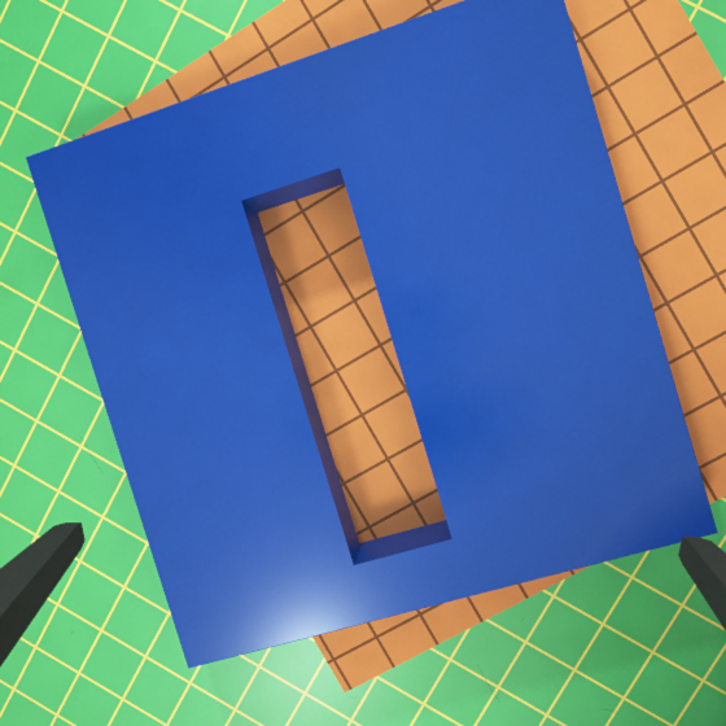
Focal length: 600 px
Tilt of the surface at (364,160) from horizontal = 0 deg
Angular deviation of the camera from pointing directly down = 6 deg
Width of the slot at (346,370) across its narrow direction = 4.0cm
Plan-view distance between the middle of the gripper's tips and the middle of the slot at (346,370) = 3.0cm
